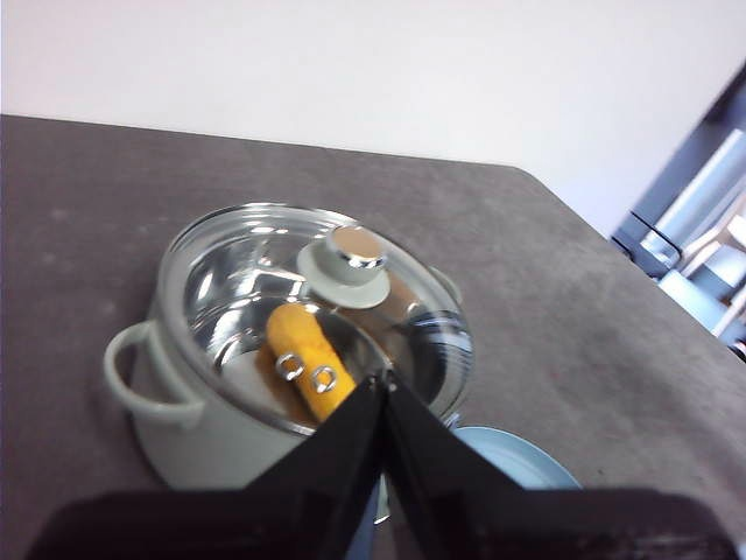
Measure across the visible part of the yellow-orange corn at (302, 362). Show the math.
Physical size: about 4.9 cm
Edge pixels: (281, 375), (332, 345)
Size in the image = sqrt((332 - 281)^2 + (375 - 345)^2) = 59 px
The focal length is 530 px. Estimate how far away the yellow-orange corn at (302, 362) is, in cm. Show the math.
Distance = focal length * physical size / size in the image = 530 * 4.9 / 59 = 44.0 cm
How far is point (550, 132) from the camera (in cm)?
119.7
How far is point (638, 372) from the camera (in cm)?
74.6
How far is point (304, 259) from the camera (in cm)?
37.2
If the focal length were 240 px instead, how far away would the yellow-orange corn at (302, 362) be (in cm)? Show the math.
Distance = focal length * physical size / size in the image = 240 * 4.9 / 59 = 19.9 cm
